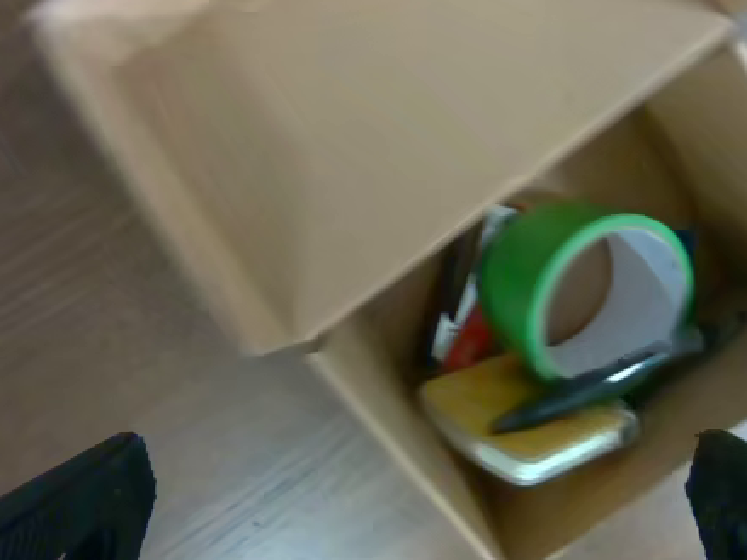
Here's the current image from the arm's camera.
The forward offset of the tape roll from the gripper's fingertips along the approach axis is 15.3 centimeters.
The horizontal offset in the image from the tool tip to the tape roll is 4.8 centimeters to the right.
